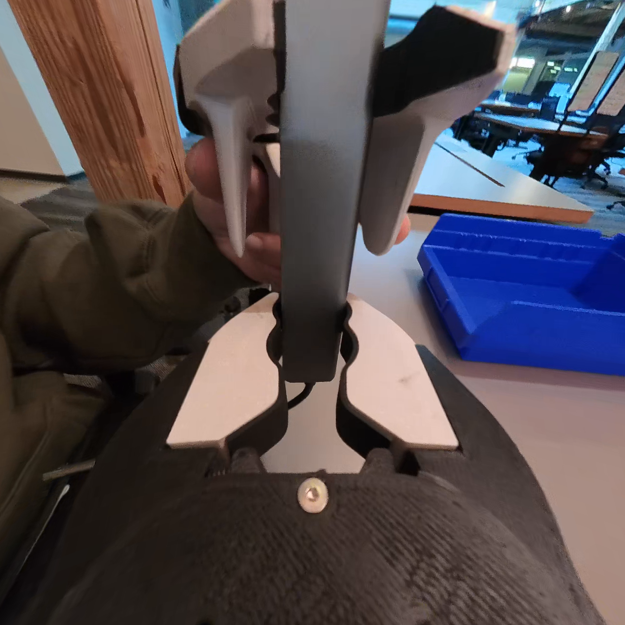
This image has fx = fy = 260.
what is distance between the blue bin at (527, 304) and the olive sleeve at (111, 270)
Give it in cm. Digits only.
37.3
what is distance between the surface at (581, 156) and the surface at (500, 75)
Give it in cm. Digits only.
405.8
what is distance between the surface at (109, 547) and the surface at (458, 112)
Give it in cm. Digits only.
12.1
what is distance between the surface at (80, 440) and the surface at (188, 47)
Give it in cm. Digits only.
30.1
